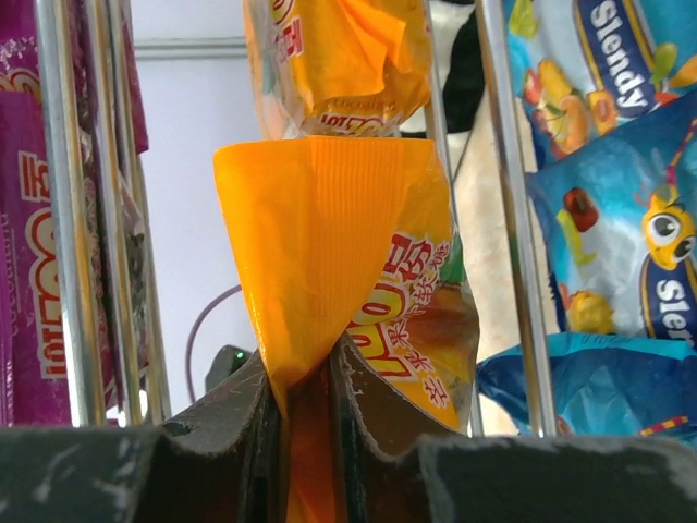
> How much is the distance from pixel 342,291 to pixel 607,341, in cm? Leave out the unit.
23.1
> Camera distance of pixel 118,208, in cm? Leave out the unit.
20.1
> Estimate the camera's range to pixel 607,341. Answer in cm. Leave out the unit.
28.3
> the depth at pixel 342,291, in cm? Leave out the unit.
11.5
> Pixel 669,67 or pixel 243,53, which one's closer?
pixel 669,67
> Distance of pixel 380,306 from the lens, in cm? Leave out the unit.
15.2
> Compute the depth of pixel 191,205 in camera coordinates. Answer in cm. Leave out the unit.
93.5
